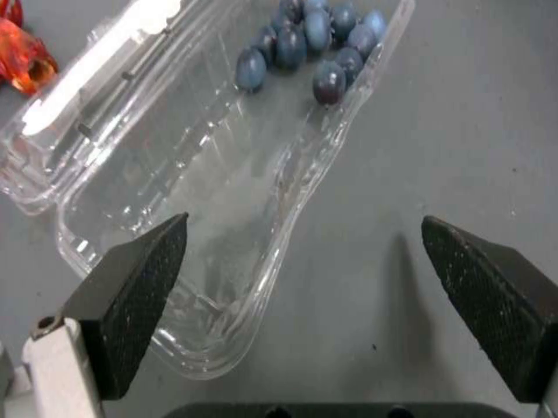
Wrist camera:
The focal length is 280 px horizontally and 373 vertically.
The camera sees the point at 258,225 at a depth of 0.15 m.
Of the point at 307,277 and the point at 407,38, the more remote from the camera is the point at 407,38.
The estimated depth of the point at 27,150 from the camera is 0.19 m.
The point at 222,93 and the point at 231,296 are 0.11 m apart.
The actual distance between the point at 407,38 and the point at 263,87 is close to 0.11 m.
